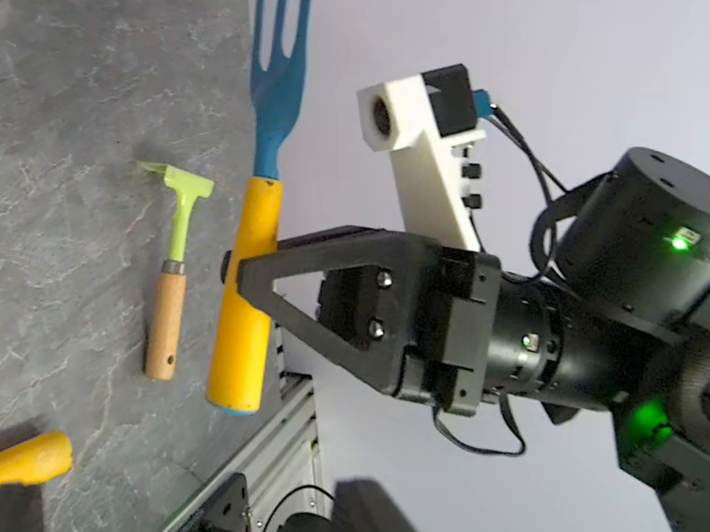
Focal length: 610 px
how far away is point [52, 118] from the camera in this shot
Round it.
=> I'd say 38 cm.
How far into the scene is point [2, 234], counting from the camera? Round it.
=> 34 cm, roughly.
Tell me whether point [448, 300] is closer to the camera than point [129, 120].
=> yes
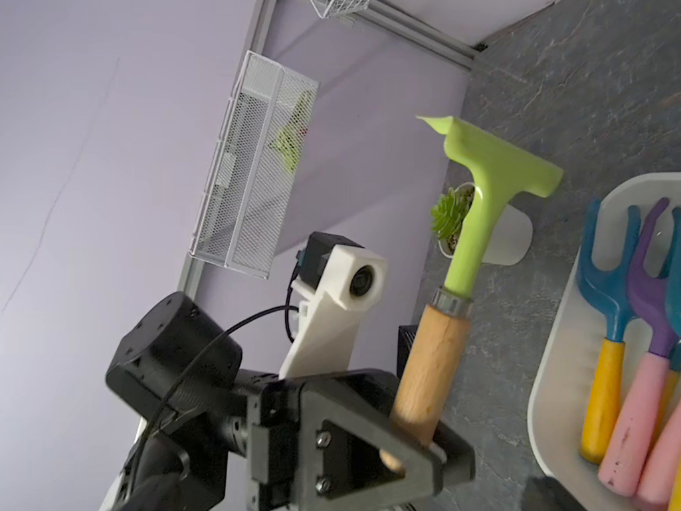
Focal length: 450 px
how far away is point [554, 488] from the camera in this shot
Round it.
=> I'd say 10 cm.
How far into the scene is point [139, 256], counting from the camera? Round it.
=> 69 cm, roughly.
Tell me whether point [478, 50] is closer to the camera than point [141, 345].
=> no
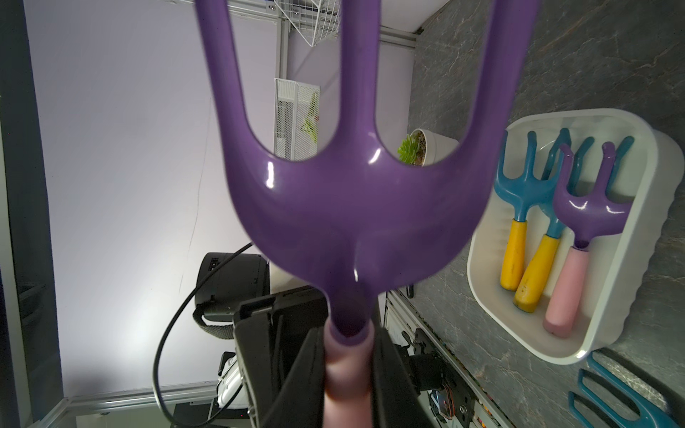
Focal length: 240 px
how far away is point [64, 347] from the camera in this shot
Round it.
=> I'd say 66 cm.
How far into the scene is point [223, 198], counting from the camera? Round it.
=> 67 cm, roughly.
Tell me whether point [596, 226] is closer to the camera than point [290, 55].
=> yes
